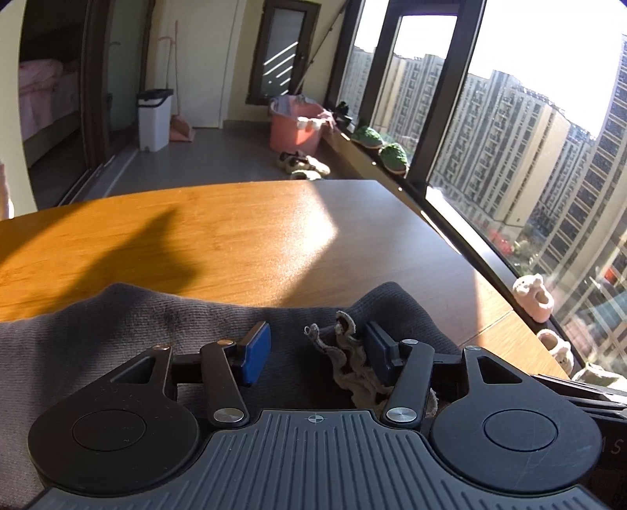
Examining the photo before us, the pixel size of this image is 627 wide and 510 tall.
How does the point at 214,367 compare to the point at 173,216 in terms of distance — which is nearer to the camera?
the point at 214,367

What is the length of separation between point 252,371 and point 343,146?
5.966 ft

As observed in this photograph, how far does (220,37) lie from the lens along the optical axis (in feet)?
5.210

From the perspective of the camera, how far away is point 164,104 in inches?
56.90

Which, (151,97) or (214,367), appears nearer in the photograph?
(214,367)

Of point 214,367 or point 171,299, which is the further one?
point 171,299

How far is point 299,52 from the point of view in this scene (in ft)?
6.114

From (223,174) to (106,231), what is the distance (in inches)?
54.13

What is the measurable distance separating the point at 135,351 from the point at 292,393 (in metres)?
0.091

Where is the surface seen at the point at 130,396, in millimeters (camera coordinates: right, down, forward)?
(-49, 36, 61)

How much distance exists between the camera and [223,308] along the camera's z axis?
0.171 m

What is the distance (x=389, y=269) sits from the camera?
10.15 inches

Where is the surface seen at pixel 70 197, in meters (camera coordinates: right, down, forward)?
(-1.091, -0.274, 0.960)

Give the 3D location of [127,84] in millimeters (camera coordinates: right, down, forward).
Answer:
(-1292, -1203, 1471)

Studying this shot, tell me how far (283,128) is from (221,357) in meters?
1.846

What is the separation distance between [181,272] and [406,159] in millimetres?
1333

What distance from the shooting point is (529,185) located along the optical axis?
32.93 inches

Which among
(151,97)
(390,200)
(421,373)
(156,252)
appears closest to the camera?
(421,373)

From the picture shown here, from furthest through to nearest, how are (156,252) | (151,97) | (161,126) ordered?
(161,126)
(151,97)
(156,252)

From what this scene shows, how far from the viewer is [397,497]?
37 mm

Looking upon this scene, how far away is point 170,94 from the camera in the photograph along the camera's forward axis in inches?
58.07

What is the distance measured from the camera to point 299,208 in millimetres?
306

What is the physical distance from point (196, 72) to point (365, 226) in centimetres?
210.5
